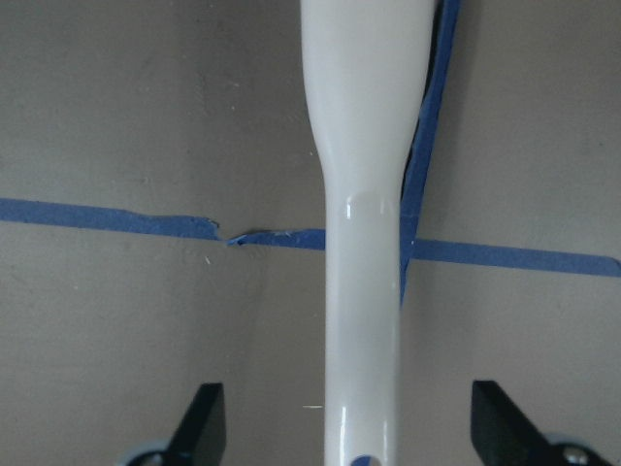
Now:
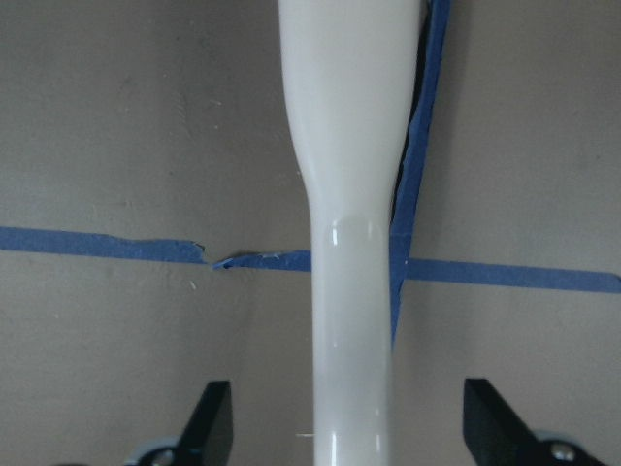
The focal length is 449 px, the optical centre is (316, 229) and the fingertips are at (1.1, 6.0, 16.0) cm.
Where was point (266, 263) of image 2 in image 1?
[278, 241]
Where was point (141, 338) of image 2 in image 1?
[156, 310]
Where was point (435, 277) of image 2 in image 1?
[440, 257]
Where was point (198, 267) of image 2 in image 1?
[213, 243]
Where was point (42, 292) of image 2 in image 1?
[62, 264]
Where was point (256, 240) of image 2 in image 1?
[269, 218]
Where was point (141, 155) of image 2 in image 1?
[160, 134]
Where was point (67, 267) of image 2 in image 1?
[87, 240]
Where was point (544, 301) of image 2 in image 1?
[545, 283]
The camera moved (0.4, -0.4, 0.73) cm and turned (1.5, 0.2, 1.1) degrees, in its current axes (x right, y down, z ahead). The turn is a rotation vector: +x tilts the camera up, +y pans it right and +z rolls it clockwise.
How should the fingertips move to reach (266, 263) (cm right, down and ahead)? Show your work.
In image 1: (278, 241)
Lens distortion: small
Without the rotation = (278, 241) rotated by (-1.5, -0.2, -1.1) degrees = (277, 254)
Shift in x = 277 - 266 = 11 px
Pixels from centre = 277 - 316 = -39 px
Depth = (focal length * move right - pixels from centre * move ahead) / shift = (449 * 0.4 - (-39) * 0.73) / 11 = (179.6 - (-28.47)) / 11 = 208.07 / 11 = 18.9 cm
Right of the camera = (x - centre x) * depth / focal length = (266 - 316) * 18.9 / 449 = -2.1 cm
Down from the camera = (y - centre y) * depth / focal length = (263 - 229) * 18.9 / 449 = 1.4 cm
Offset = (right, down, depth) - fingertips = (-2.1, 1.4, 18.9) - (1.1, 6.0, 16.0) = (-3.2, -4.6, 2.9) cm
Would the fingertips close on that exact spot? no
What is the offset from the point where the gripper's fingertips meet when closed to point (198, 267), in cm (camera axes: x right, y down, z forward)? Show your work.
In image 1: (213, 243)
Lens distortion: small
Without the rotation = (213, 243) rotated by (-1.5, -0.2, -1.1) degrees = (212, 257)
Shift in x = 212 - 198 = 14 px
Pixels from centre = 212 - 316 = -104 px
Depth = (focal length * move right - pixels from centre * move ahead) / shift = (449 * 0.4 - (-104) * 0.73) / 14 = (179.6 - (-75.92)) / 14 = 255.52 / 14 = 18.3 cm
Right of the camera = (x - centre x) * depth / focal length = (198 - 316) * 18.3 / 449 = -4.8 cm
Down from the camera = (y - centre y) * depth / focal length = (267 - 229) * 18.3 / 449 = 1.5 cm
Offset = (right, down, depth) - fingertips = (-4.8, 1.5, 18.3) - (1.1, 6.0, 16.0) = (-5.9, -4.5, 2.3) cm
Would the fingertips close on that exact spot? no
